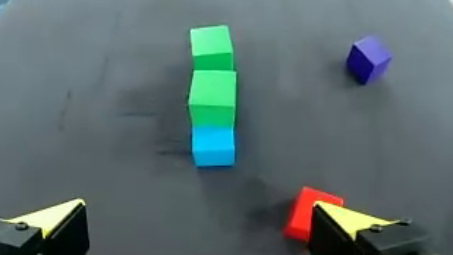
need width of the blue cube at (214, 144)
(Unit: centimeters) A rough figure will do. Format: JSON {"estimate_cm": 3}
